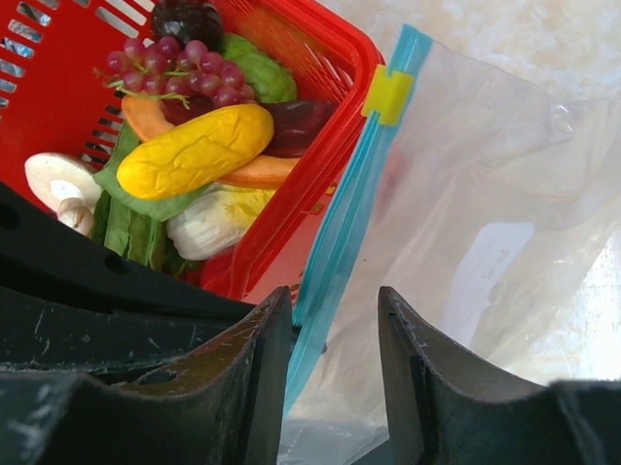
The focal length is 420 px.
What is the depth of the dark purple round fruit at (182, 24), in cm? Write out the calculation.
True size ≈ 6.1 cm
Opposite edges: (152, 24), (222, 24)
Size in the image = 222 − 152 = 70 px
Distance from the camera = focal length × true size ÷ size in the image = 420 × 6.1 ÷ 70 = 36.6 cm
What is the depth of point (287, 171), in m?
0.33
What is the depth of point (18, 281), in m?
0.11
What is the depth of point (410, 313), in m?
0.11
